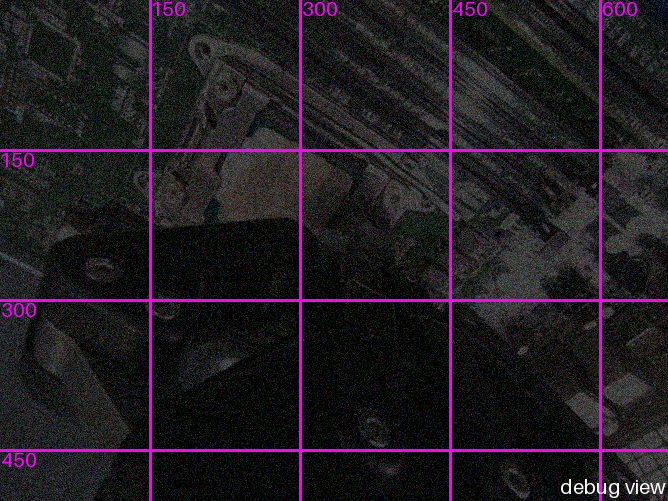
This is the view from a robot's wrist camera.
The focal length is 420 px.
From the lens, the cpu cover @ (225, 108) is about 14.0 cm away.
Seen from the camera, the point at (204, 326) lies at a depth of 9.2 cm.
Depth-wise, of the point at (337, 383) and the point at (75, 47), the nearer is the point at (337, 383).
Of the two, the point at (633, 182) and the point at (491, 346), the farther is the point at (633, 182).
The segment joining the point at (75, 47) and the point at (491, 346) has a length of 16.3 cm.
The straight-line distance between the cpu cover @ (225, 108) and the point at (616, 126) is 11.8 cm.
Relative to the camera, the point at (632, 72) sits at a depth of 12.2 cm.
